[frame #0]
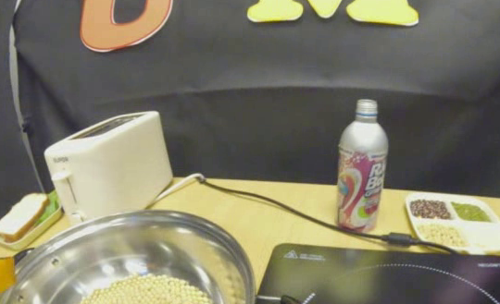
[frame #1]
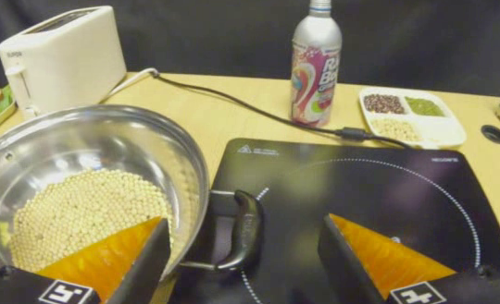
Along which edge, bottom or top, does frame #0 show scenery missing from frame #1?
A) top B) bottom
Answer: A
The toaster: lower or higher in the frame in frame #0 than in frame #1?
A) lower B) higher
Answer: A
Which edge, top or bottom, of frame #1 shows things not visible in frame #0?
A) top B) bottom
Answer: B
